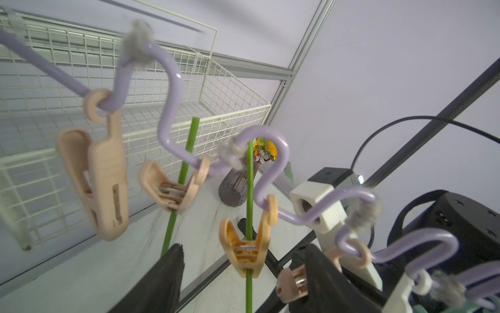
From the end effector fingertips to the sunflower bouquet it is 372 millimetres.
